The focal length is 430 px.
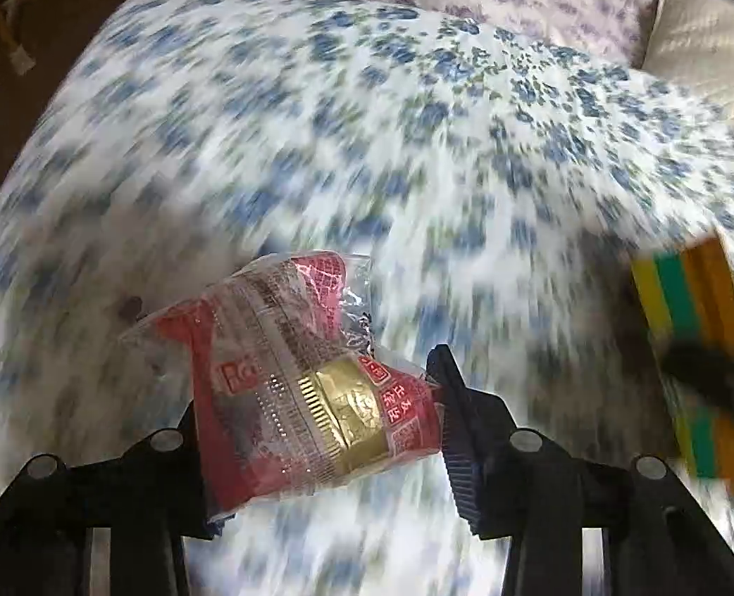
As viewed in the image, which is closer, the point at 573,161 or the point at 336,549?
the point at 336,549

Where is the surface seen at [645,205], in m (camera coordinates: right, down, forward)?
(0.154, -0.046, 0.199)

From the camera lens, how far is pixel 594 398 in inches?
6.29

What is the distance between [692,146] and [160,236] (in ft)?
1.083

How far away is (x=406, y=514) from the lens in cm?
13.8

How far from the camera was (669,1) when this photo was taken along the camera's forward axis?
0.568 m

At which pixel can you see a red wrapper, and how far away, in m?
[306, 383], 0.077 m

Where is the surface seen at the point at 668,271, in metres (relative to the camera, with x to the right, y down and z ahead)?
(0.128, -0.007, 0.151)

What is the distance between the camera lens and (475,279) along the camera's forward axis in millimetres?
171

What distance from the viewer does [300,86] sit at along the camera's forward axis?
0.196 meters

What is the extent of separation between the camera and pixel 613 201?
0.197 metres

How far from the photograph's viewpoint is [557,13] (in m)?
0.539

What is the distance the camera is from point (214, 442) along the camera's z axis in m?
0.071

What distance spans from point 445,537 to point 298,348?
0.103 metres

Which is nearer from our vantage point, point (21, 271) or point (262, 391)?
point (262, 391)

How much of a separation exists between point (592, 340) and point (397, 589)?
0.126 meters

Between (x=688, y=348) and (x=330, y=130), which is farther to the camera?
(x=330, y=130)

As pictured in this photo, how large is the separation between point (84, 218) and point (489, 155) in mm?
190
